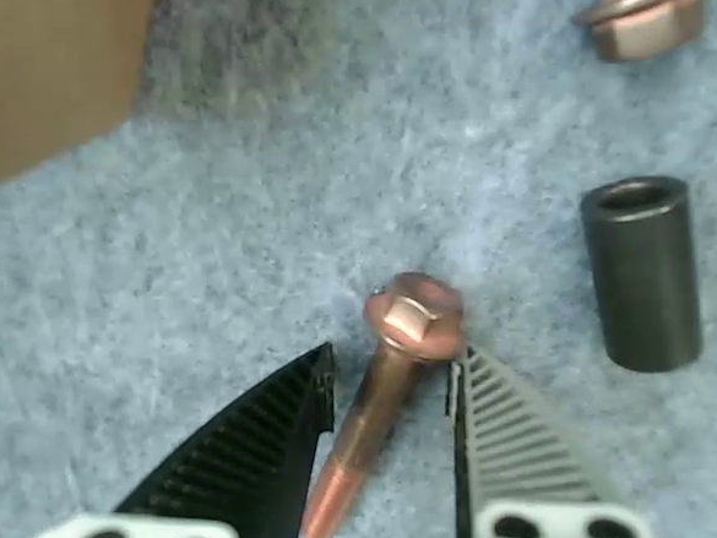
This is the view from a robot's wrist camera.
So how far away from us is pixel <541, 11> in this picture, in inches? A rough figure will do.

3

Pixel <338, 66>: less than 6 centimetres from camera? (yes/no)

no

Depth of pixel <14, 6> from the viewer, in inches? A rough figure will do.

2

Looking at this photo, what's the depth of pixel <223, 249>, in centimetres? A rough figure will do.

10

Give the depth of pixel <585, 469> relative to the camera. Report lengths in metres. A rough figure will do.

0.08

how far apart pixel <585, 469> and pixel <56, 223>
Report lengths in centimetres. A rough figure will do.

10

